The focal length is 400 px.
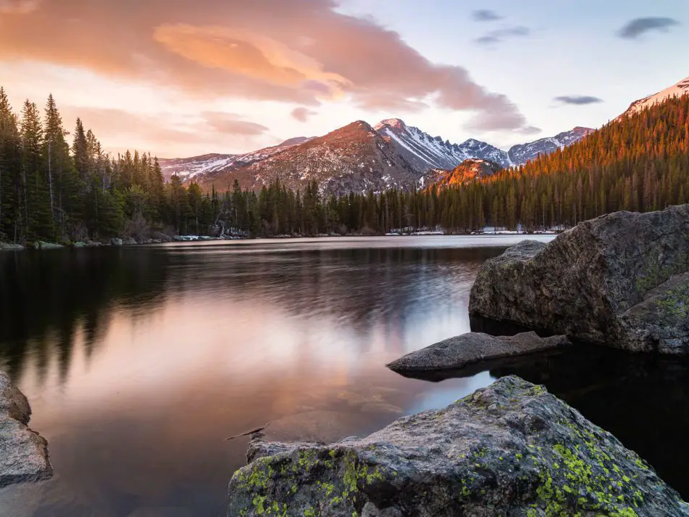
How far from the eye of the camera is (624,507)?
11.4 ft

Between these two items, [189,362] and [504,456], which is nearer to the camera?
[504,456]

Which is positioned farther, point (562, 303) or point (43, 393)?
point (562, 303)

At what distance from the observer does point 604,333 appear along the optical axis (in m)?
12.2

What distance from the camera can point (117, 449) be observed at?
269 inches

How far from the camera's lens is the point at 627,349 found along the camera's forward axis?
11.5m

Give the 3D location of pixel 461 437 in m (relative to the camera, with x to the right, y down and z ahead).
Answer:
(1.16, 1.78, 4.02)

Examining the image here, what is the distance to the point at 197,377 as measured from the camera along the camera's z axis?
10.7 m

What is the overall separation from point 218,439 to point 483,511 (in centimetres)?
523

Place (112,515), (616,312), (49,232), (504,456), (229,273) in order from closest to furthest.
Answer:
(504,456)
(112,515)
(616,312)
(229,273)
(49,232)

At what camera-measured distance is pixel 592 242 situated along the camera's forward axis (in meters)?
12.1

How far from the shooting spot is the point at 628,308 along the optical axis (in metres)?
11.7

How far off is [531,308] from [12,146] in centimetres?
9429

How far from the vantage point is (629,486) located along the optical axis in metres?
3.76

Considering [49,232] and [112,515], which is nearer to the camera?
[112,515]

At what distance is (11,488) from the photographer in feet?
18.1

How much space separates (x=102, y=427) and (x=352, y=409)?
4.92 m

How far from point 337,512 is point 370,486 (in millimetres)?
401

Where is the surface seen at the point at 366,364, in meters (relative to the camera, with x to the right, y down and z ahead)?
(0.62, 3.08, 11.63)

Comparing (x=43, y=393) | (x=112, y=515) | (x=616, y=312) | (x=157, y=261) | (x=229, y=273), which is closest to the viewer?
(x=112, y=515)

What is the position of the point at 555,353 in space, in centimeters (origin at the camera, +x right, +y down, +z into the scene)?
(610, 277, 1178)

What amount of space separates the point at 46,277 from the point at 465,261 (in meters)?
39.7

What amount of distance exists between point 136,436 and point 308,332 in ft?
29.0
